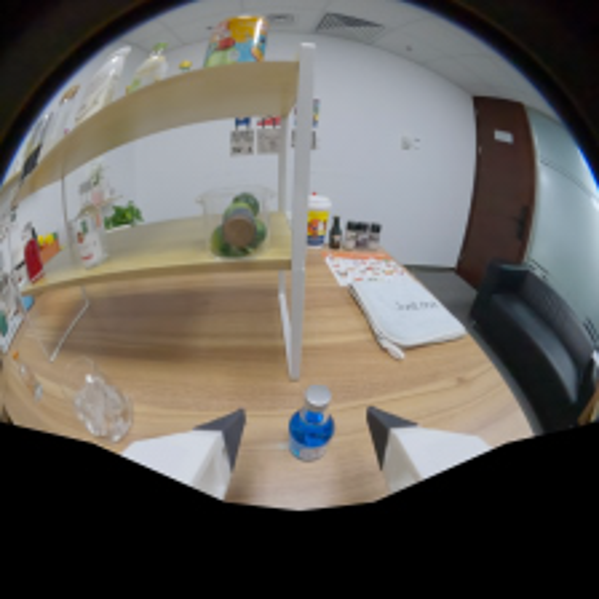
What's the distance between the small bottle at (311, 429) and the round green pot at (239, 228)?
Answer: Roughly 0.166 m.
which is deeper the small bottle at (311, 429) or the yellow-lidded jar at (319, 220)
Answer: The yellow-lidded jar.
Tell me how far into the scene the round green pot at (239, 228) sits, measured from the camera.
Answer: Roughly 0.164 m.
